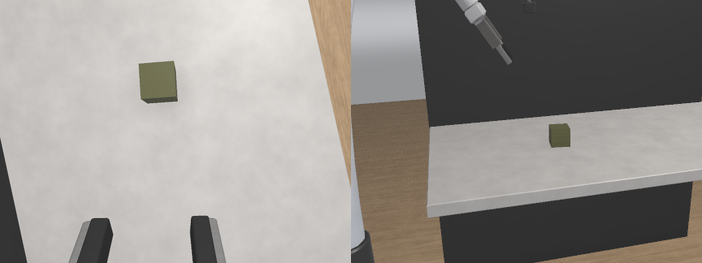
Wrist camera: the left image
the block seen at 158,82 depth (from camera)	308 mm
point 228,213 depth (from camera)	355 mm
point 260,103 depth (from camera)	351 mm
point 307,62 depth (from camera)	346 mm
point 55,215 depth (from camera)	373 mm
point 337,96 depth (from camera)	1072 mm
